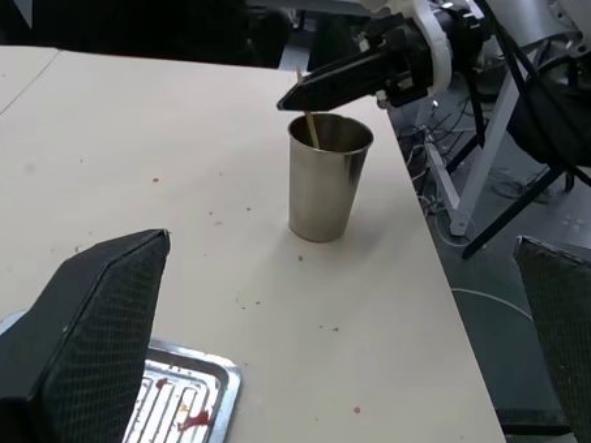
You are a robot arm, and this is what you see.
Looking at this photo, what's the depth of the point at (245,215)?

I'd say 17.3 inches.

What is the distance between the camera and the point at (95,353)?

It's about 2.7 inches away.

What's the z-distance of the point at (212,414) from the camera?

About 10.9 inches.

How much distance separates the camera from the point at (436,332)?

Roughly 13.9 inches from the viewpoint.

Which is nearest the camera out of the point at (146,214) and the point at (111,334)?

The point at (111,334).

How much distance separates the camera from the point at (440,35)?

Roughly 12.8 inches.

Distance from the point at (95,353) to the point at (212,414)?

Estimated: 8.9 inches.

